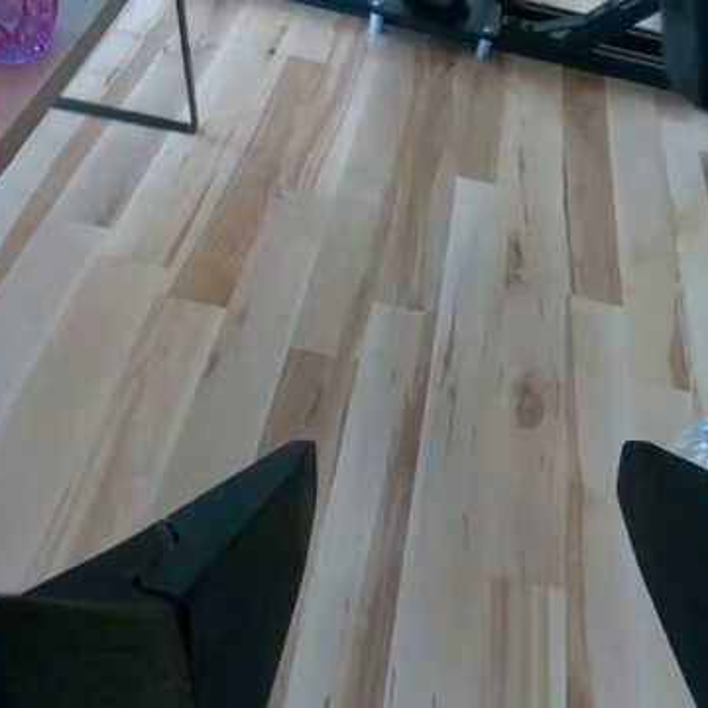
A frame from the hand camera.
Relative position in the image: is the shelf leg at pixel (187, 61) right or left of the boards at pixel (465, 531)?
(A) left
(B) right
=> A
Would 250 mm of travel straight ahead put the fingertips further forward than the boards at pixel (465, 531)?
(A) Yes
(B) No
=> A
